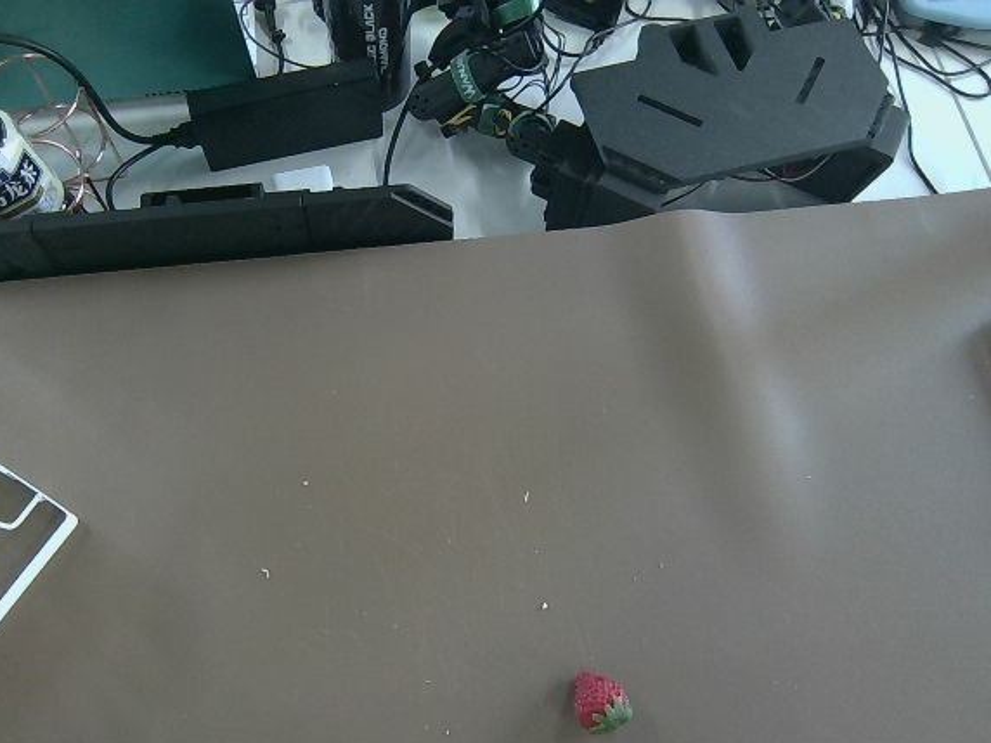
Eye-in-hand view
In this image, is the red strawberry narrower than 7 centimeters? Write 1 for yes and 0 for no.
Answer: 1
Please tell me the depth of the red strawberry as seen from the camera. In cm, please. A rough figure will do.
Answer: Roughly 46 centimeters.
